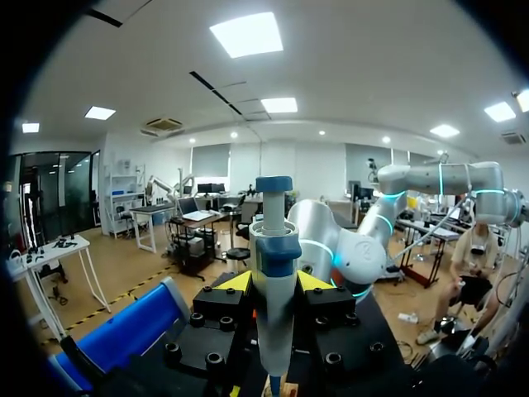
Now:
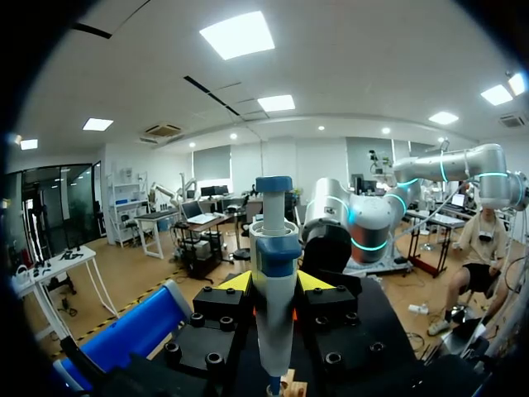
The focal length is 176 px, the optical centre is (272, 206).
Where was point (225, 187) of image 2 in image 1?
[222, 185]
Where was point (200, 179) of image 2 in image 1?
[197, 176]
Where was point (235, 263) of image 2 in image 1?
[227, 262]
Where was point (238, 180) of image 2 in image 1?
[235, 179]
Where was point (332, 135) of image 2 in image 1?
[332, 140]
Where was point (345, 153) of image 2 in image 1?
[344, 159]
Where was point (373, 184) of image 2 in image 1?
[370, 191]
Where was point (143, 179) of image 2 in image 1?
[141, 172]
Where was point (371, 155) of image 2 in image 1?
[370, 163]
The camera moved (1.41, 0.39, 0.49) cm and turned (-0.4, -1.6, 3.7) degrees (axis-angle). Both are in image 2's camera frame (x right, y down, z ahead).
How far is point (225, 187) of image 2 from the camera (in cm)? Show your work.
In image 1: (222, 185)
Lens distortion: small
Without the rotation = (222, 185) rotated by (0.4, 1.6, -3.7) degrees = (226, 187)
Parallax in x = 226 - 225 = 1 px, too small to triangulate
Estimated depth: about 565.9 cm
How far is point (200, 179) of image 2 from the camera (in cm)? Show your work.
In image 1: (197, 176)
Lens distortion: too large to triangulate
Estimated depth: about 587.0 cm
